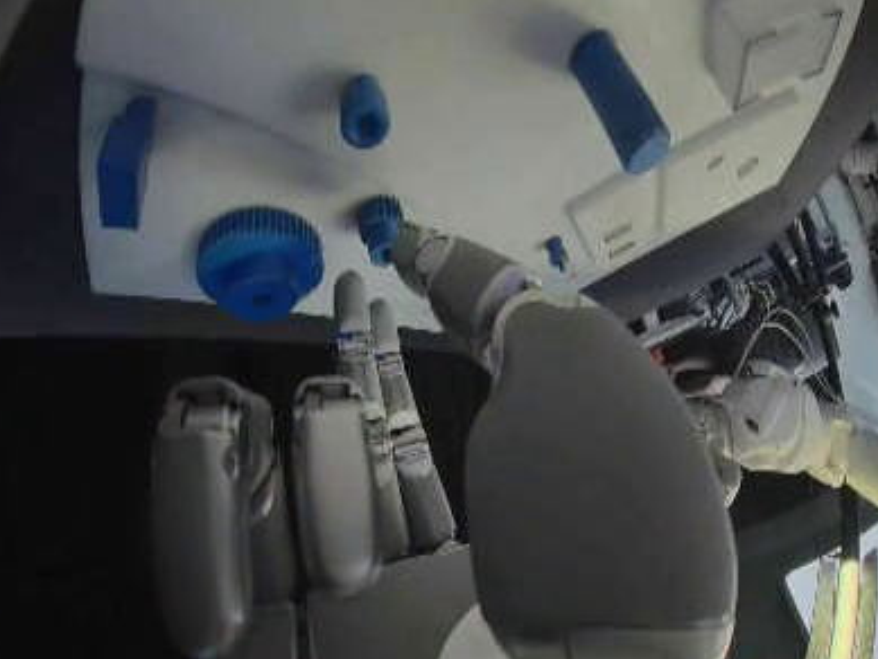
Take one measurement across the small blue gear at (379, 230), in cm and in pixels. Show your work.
Actual span ≈ 1.9 cm
Edges: (362, 239), (402, 219)
Span in the image = √((402 − 362)² + (239 − 219)²) = 45 px
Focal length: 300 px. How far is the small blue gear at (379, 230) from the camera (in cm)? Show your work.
Distance from the camera = focal length × actual span / span in the image = 300 × 1.9 / 45 = 12.7 cm
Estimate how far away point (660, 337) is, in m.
1.371
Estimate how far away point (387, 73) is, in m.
0.068
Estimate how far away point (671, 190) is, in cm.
17.1
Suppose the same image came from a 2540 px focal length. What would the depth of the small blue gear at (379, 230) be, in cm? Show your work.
Distance from the camera = focal length × actual span / span in the image = 2540 × 1.9 / 45 = 107.2 cm
